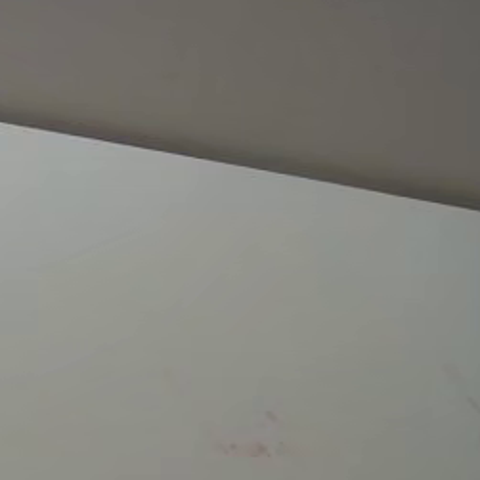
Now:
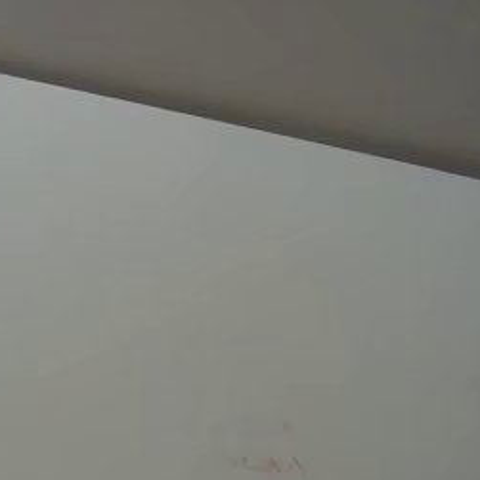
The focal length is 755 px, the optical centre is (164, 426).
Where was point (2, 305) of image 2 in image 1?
out of view
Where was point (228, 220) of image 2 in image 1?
[197, 245]
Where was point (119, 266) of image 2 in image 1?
[97, 291]
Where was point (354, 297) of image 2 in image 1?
[326, 308]
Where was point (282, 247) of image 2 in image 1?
[251, 267]
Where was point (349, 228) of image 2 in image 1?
[312, 247]
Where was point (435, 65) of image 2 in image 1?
[374, 101]
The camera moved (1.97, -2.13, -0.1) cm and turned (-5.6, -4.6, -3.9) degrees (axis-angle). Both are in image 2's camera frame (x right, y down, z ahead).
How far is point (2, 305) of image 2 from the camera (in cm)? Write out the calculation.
In image 1: out of view, so can't triangulate
Estimated depth ≈ 28.7 cm
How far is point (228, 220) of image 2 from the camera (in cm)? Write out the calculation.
In image 1: (197, 245)
Lens distortion: small
Corrected for the turn = (197, 245) rotated by (5.6, 4.6, 3.9) degrees = (275, 168)
Parallax in y = 168 − 220 = -52 px
Pixels from centre = 168 − 426 = -258 px
Depth = (focal length × move down − pixels from centre × move ahead) / parallax = (755 × (-2.13) − (-258) × (-0.1)) / (-52) = (-1608.15 − 25.8) / (-52) = -1633.95 / (-52) = 31.4 cm
